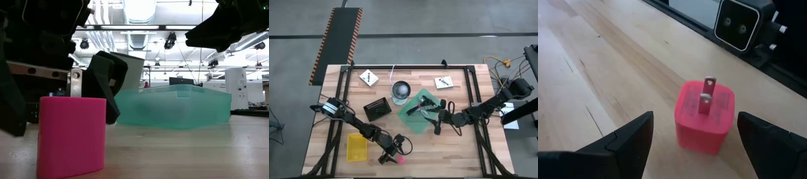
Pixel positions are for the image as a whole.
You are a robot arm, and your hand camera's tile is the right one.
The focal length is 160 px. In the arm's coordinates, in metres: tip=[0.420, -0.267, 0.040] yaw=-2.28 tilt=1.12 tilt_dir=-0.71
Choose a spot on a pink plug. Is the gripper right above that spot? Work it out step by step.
Pink plug: pixel (705, 116)
Going straight down, the gripper lands at: (696, 118)
Offset right in the picture ≈ 0.004 m
Offset up in the picture ≈ -0.003 m
Picture right, in the arm's axes = (cos(yaw), sin(yaw)) = (cos(-2.28), sin(-2.28)) = (-0.651, -0.759)
Picture up, in the arm's axes = (-sin(yaw), cos(yaw)) = (0.759, -0.651)
Move = offset right * picture right + offset up * picture up = 0.004 * (-0.651, -0.759) + (-0.003) * (0.759, -0.651) = (-0.005, -0.001) m
Target = tip + move = (0.420, -0.267) + (-0.005, -0.001) = (0.415, -0.268) m
Distance to move = sqrt((-0.005)^2 + (-0.001)^2) = 0.005 m
Lined up (within 0.02 m)? 0.005 < 0.02, so yes
